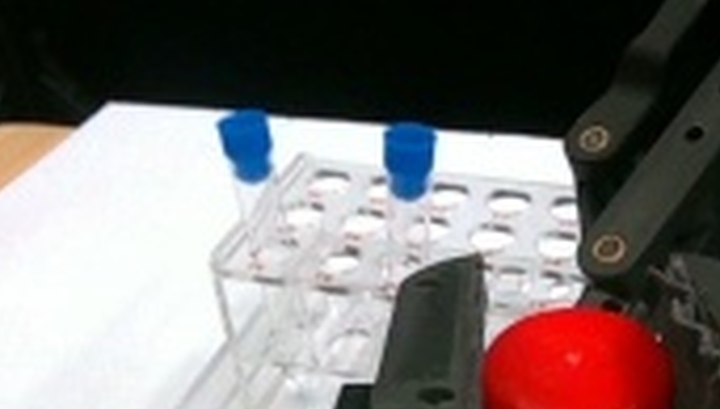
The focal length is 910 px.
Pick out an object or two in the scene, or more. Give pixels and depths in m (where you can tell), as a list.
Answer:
- red cap (574,402): 0.083 m
- clear plastic rack (376,250)

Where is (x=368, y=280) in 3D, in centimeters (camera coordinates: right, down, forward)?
(0.3, 2.6, 30.6)

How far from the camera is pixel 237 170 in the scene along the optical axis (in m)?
0.308

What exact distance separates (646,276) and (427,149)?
0.150 meters

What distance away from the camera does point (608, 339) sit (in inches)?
3.49

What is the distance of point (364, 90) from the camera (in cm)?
117.0

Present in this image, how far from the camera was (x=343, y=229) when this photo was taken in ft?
1.088

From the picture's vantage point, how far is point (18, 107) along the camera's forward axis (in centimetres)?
152.9

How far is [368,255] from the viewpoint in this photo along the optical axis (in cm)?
31.6

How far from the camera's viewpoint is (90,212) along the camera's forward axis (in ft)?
1.658

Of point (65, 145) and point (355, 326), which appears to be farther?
point (65, 145)

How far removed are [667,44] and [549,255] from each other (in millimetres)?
156

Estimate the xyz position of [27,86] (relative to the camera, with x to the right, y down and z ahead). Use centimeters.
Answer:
(-50.7, -17.7, 152.1)

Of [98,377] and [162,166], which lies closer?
[98,377]

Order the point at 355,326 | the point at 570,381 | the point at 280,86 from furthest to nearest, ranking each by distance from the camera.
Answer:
the point at 280,86 → the point at 355,326 → the point at 570,381

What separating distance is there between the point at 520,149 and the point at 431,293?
1.424 feet

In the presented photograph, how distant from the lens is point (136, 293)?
43.7 cm
